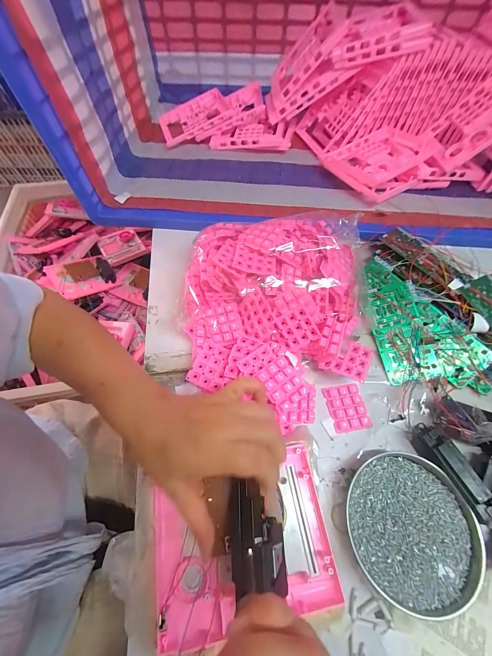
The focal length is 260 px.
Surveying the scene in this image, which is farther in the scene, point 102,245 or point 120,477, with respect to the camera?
point 102,245

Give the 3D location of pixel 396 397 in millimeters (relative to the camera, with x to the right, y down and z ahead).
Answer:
(206, 94, 348)

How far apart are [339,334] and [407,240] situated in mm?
262

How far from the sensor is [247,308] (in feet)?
1.161

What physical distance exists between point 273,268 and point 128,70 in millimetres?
582

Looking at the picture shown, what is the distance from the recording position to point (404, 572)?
252mm

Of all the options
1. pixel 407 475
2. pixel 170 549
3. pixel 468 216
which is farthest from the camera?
pixel 468 216

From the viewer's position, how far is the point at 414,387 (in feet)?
1.156

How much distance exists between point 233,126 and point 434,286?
21.31 inches

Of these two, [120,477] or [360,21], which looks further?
[360,21]

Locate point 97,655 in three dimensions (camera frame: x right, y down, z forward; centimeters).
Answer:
(-16.6, 36.7, 28.6)

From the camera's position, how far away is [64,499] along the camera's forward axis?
0.840 feet

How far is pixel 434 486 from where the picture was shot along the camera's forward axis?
0.959 feet

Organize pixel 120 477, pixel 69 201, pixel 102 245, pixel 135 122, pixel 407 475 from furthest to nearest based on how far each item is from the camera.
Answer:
pixel 69 201
pixel 102 245
pixel 135 122
pixel 120 477
pixel 407 475

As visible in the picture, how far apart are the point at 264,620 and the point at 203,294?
1.083ft

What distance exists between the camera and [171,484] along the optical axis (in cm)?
20.9

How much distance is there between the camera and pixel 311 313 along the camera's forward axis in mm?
330

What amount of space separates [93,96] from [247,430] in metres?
0.593

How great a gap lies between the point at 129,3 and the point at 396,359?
2.746 feet

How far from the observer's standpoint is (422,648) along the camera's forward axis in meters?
0.241

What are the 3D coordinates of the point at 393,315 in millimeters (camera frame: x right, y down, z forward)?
(219, -19, 380)

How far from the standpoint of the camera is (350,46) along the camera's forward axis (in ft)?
1.511

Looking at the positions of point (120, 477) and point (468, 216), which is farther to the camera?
point (468, 216)
